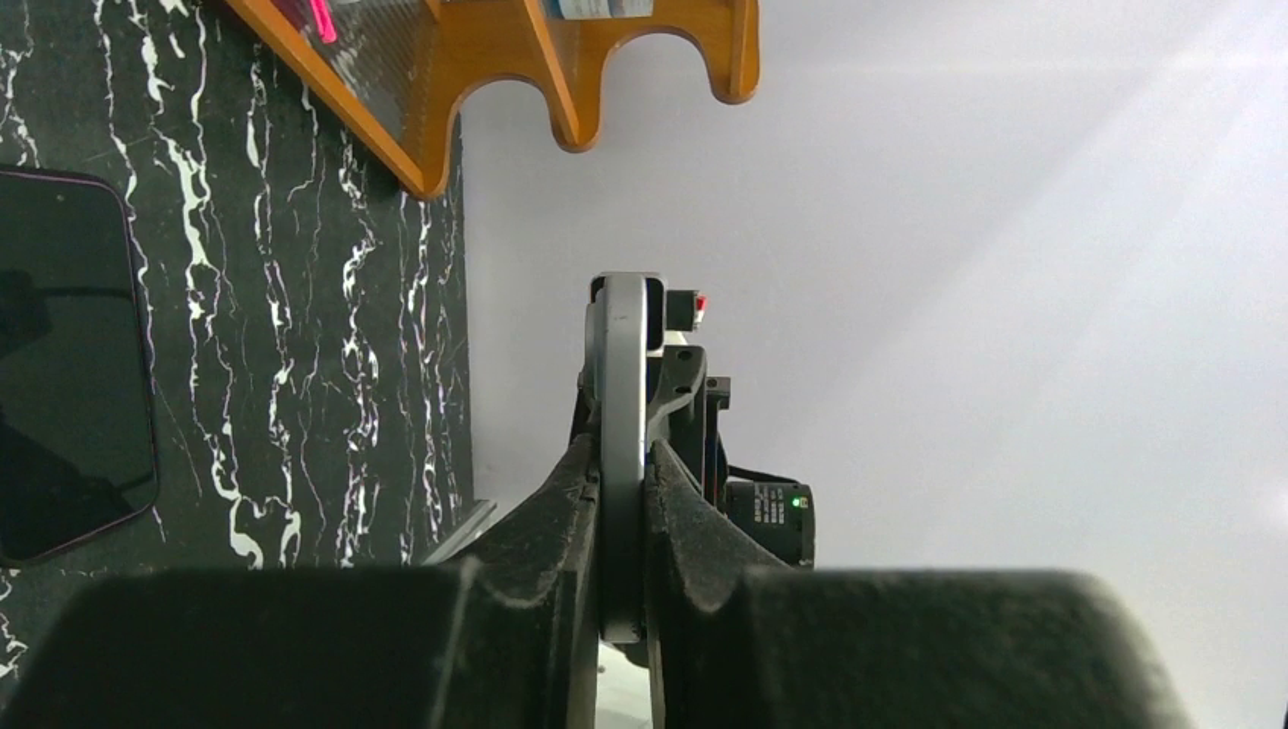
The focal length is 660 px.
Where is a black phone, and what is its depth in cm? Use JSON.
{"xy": [78, 441], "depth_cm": 26.7}
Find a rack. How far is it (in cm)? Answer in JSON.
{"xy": [418, 52], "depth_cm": 57.5}
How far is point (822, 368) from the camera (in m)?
0.74
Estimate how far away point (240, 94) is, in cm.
37.3
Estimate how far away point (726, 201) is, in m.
0.73
